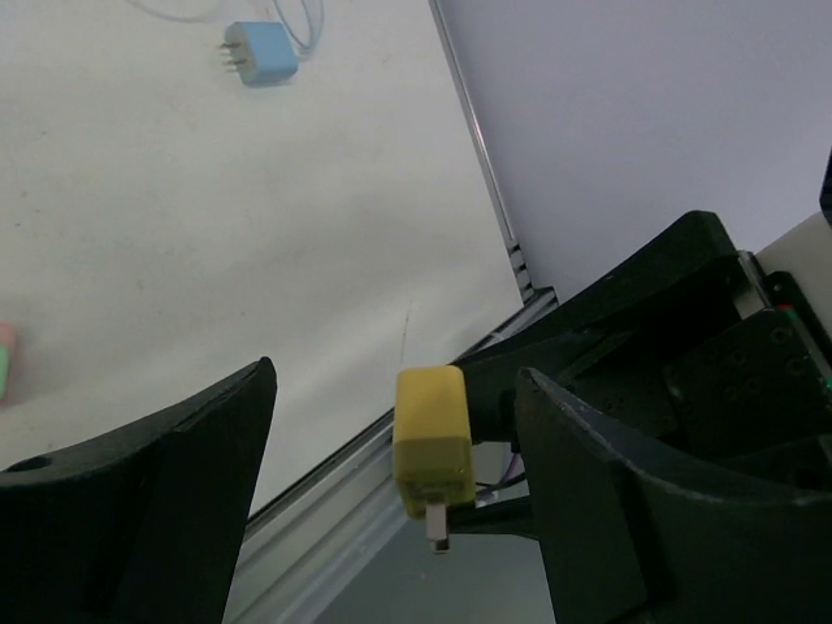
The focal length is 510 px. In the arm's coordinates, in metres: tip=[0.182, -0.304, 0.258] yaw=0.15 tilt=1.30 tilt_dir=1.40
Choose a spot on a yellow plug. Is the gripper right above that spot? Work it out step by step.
Yellow plug: pixel (432, 428)
Where the gripper would land: (97, 412)
Gap right in the image: about 0.031 m
Gap up in the image: about -0.013 m
Image right, in the arm's axes = (cos(yaw), sin(yaw)) = (cos(0.15), sin(0.15)) = (0.989, 0.149)
Image up, in the arm's axes = (-sin(yaw), cos(yaw)) = (-0.149, 0.989)
Move = gap right * image right + gap up * image up = 0.031 * (0.989, 0.149) + (-0.013) * (-0.149, 0.989) = (0.033, -0.008) m
Target = tip + move = (0.182, -0.304) + (0.033, -0.008) = (0.215, -0.312) m
Length of the move = sqrt(0.033^2 + (-0.008)^2) = 0.034 m
Lined up (within 0.02 m)? 0.034 >= 0.02, so no
